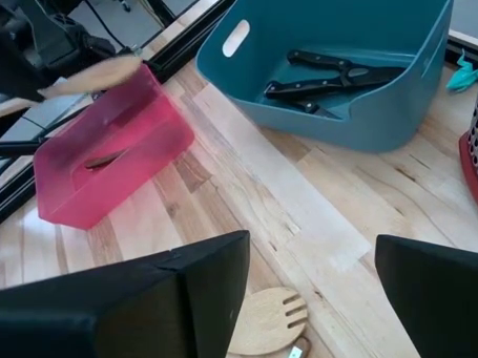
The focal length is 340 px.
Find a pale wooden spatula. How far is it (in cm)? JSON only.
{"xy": [272, 314], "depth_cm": 35.0}
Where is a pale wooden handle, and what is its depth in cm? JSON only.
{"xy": [11, 106], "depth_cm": 45.7}
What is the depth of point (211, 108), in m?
0.56
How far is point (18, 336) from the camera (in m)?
0.04
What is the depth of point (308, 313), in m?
0.34
